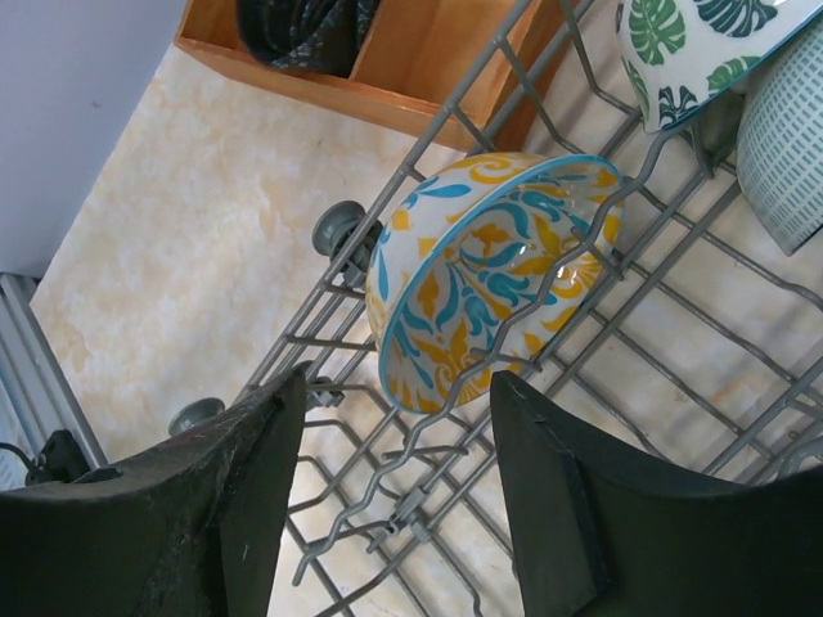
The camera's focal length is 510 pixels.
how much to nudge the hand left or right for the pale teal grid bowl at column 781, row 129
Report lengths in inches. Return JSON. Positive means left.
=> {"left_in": -4.3}
